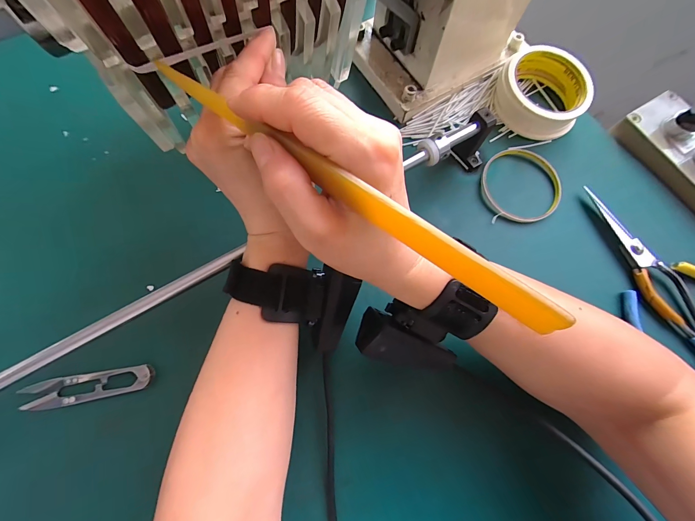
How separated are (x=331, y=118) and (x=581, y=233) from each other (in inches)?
12.52

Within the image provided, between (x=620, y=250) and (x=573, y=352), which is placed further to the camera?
(x=620, y=250)

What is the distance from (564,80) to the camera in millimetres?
339

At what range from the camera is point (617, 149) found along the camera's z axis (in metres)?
0.341

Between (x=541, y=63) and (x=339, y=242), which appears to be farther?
(x=541, y=63)

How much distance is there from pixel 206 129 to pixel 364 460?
27.5cm

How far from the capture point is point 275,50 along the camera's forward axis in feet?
0.594

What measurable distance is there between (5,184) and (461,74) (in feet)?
1.720

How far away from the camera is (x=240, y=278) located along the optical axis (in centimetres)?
18.8

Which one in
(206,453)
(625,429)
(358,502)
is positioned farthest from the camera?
(358,502)

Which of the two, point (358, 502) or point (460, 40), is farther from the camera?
point (460, 40)

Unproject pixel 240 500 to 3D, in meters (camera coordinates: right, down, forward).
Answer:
(-0.058, 0.130, 0.165)

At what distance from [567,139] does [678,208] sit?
0.133 m

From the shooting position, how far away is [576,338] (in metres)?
0.189

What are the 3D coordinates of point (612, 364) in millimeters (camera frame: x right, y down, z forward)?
(158, 62, 181)

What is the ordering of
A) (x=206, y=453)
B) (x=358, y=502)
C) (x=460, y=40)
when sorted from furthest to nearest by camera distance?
(x=460, y=40), (x=358, y=502), (x=206, y=453)

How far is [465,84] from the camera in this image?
1.112ft

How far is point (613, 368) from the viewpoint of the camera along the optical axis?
18.1 centimetres

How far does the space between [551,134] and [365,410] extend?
1.127 ft

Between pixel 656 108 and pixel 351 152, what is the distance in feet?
1.384

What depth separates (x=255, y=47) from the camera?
17.1 centimetres

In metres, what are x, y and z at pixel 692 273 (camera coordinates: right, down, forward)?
(0.338, 0.013, 0.298)

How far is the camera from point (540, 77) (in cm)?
35.4
